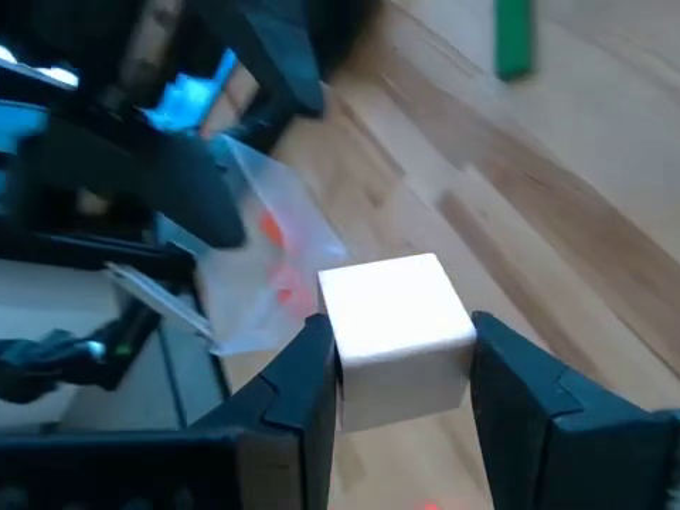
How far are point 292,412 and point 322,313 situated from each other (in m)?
0.045

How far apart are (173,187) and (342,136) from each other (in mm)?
327

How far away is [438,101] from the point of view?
38.3cm

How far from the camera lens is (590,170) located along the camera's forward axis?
288mm

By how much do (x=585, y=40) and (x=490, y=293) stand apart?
184 mm

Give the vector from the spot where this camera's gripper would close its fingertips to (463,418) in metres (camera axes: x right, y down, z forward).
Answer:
(0.074, 0.098, 0.214)

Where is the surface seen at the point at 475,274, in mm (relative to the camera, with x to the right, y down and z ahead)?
(100, 14, 335)

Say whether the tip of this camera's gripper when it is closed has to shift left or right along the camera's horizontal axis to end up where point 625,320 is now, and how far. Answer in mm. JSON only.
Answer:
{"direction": "right", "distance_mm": 153}

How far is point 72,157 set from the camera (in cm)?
16.4

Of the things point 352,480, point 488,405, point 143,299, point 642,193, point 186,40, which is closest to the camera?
point 488,405

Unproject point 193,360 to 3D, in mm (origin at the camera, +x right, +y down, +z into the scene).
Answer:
(-189, 136, 598)

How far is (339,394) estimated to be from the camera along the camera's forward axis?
10.1 centimetres

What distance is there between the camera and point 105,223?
20.9 cm

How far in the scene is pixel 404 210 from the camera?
391mm

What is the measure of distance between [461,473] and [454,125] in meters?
0.264

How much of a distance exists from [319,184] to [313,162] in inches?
1.14

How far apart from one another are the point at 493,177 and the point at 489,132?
0.122 ft

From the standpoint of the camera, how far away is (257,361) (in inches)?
19.80

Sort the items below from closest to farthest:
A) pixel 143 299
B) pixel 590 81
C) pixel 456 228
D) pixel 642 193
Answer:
pixel 642 193 < pixel 590 81 < pixel 456 228 < pixel 143 299

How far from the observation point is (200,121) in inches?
27.28

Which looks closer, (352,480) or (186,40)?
(186,40)

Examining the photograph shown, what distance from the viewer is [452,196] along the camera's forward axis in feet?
1.179

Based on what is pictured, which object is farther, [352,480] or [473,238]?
[352,480]

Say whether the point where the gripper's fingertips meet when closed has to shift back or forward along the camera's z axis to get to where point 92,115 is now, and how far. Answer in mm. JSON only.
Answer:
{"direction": "forward", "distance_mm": 63}

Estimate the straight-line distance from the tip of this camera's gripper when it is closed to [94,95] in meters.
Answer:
0.145

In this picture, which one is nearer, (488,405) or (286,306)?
(488,405)

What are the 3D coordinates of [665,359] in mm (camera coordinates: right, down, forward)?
(179, 57, 245)
